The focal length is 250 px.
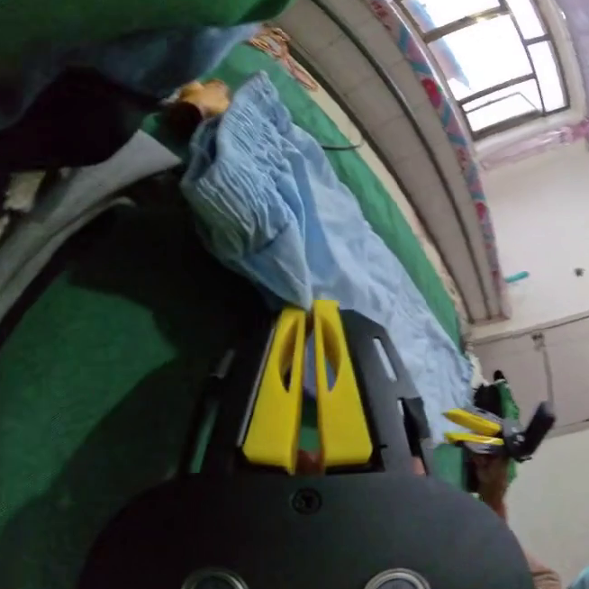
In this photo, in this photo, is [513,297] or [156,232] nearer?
[156,232]

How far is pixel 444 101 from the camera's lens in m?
0.955

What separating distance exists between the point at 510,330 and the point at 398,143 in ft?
8.778

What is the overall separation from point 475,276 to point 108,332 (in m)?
2.735

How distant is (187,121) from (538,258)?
12.884ft

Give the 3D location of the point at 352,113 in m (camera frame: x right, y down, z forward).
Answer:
(0.297, -0.985, 1.156)

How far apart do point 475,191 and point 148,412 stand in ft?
6.376

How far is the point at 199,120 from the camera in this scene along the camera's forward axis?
0.249 metres

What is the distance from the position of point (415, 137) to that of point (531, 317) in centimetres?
269.2

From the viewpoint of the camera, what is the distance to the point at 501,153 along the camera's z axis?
272.3 centimetres

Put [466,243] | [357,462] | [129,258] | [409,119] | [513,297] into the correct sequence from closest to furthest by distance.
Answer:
1. [357,462]
2. [129,258]
3. [409,119]
4. [466,243]
5. [513,297]

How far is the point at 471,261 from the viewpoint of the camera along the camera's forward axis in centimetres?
192.6

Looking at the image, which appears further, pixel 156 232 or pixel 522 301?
pixel 522 301

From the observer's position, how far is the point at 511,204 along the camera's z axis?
2789mm

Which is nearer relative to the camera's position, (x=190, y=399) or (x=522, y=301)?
(x=190, y=399)

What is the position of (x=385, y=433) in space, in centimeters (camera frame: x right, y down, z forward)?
(2.6, 4.0, 6.2)

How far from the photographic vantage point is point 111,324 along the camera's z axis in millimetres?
160

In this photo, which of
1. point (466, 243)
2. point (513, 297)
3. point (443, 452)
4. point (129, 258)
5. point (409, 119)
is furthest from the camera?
point (513, 297)

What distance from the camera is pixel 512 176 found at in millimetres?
2848

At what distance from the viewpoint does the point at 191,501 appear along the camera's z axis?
44mm

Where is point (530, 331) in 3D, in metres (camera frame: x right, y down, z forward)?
(2.804, 0.414, 2.176)

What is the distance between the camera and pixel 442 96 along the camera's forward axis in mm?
937

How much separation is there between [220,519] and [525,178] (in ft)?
15.904
